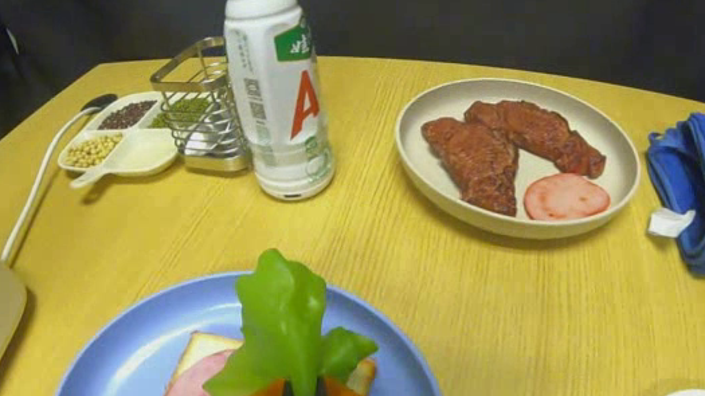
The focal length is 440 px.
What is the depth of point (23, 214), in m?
0.359
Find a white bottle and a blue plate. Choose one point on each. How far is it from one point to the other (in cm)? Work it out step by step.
White bottle: pixel (275, 82), depth ≈ 27.1 cm
Blue plate: pixel (101, 384), depth ≈ 21.3 cm
Gap across the image ≈ 22.9 cm
Depth gap = 27.1 - 21.3 = 5.8 cm
Straight-line distance = √(gap across the image² + depth gap²) = √(22.9² + 5.8²) = 23.6 cm
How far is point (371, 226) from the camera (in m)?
0.317
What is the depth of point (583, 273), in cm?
25.1
